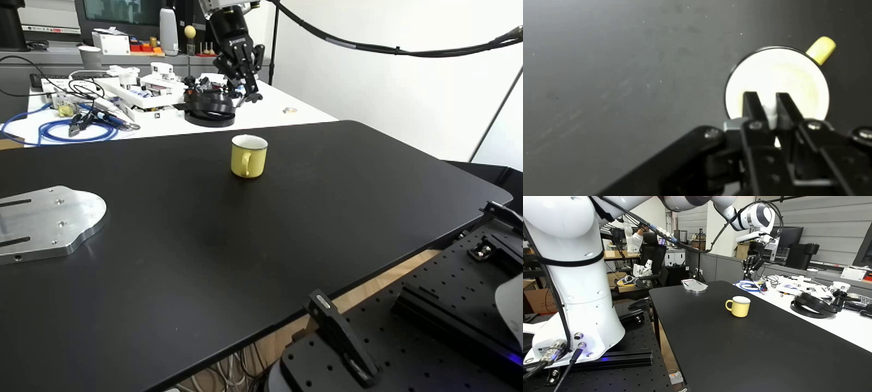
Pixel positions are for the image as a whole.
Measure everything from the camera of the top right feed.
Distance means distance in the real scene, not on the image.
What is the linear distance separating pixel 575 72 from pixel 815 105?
0.334 metres

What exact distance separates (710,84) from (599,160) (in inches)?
7.10

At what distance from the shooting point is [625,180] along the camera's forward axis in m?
0.098

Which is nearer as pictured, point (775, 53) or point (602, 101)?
point (775, 53)

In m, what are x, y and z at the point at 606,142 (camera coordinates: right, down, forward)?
(-0.121, 0.059, 0.430)

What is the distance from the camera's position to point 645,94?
0.418 metres

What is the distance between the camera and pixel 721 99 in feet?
1.272

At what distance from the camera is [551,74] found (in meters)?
0.464

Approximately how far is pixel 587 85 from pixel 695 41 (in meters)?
0.166

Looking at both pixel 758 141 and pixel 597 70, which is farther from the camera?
pixel 597 70

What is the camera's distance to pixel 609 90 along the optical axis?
1.425 ft

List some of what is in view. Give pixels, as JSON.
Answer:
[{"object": "marker", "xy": [772, 117]}]

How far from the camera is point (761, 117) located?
138 mm

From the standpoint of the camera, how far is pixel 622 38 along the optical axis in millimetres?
434

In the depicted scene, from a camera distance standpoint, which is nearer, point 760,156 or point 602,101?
point 760,156

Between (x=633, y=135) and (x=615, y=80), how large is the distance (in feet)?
0.257

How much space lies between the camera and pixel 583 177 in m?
0.437

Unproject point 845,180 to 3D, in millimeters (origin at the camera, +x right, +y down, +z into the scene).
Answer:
(42, 23, 89)
